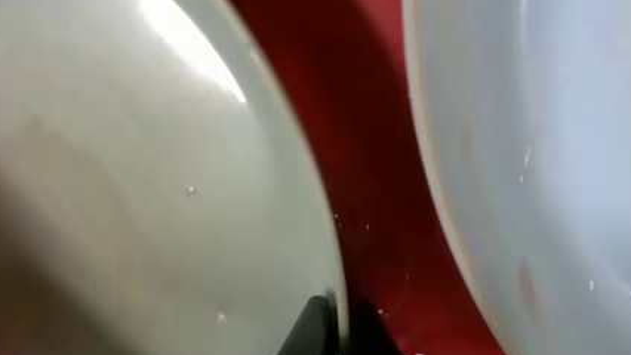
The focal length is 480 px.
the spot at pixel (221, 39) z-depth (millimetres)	86
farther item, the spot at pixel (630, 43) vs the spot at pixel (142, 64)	spot at pixel (142, 64)
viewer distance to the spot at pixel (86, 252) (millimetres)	112
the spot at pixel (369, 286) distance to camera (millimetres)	96
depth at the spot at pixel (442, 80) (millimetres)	76
